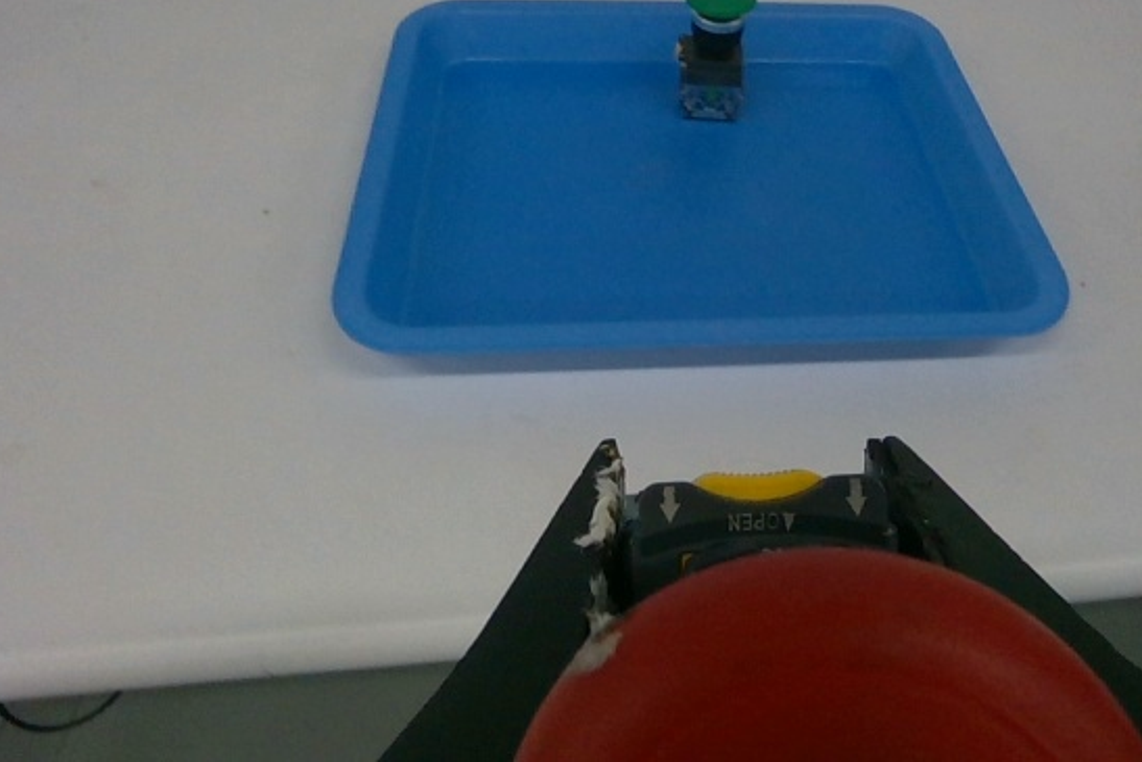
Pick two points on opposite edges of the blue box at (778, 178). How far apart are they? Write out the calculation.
True span ≈ 32.3 cm
Edges: (360, 178), (1015, 178)
Apparent span = 1015 − 360 = 655 px
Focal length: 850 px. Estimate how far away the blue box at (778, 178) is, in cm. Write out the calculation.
Depth = focal length × true span ÷ apparent span = 850 × 32.3 ÷ 655 = 41.9 cm
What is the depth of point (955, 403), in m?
0.375
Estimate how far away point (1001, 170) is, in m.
0.437
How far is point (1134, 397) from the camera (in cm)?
38.4
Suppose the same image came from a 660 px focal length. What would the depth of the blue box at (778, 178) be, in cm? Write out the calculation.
Depth = focal length × true span ÷ apparent span = 660 × 32.3 ÷ 655 = 32.5 cm
